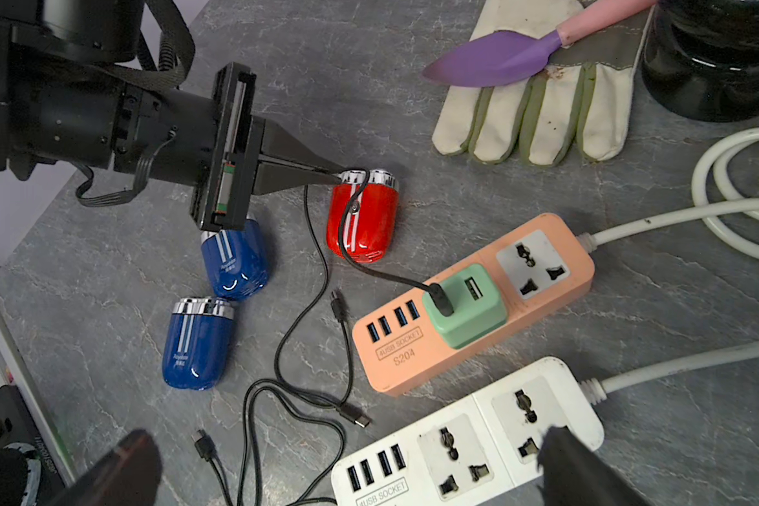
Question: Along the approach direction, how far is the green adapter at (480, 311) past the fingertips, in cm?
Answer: Approximately 13 cm.

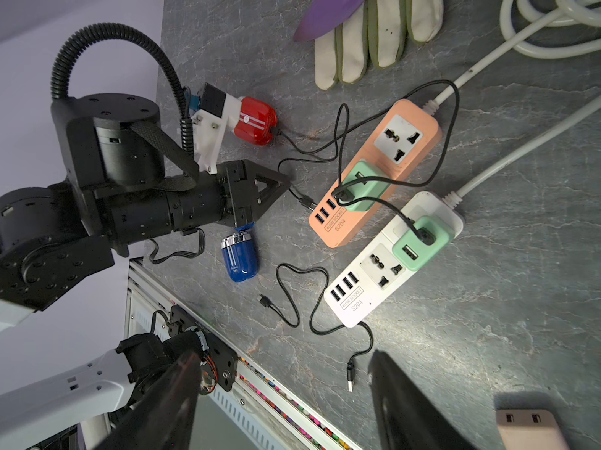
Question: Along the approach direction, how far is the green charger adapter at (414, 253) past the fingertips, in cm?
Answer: Approximately 11 cm.

